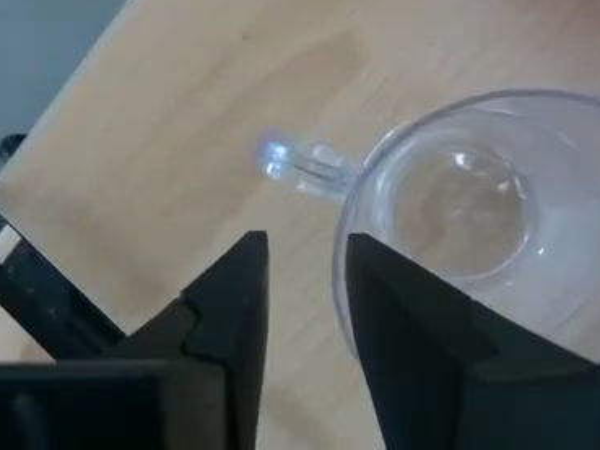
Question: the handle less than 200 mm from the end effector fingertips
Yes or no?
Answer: yes

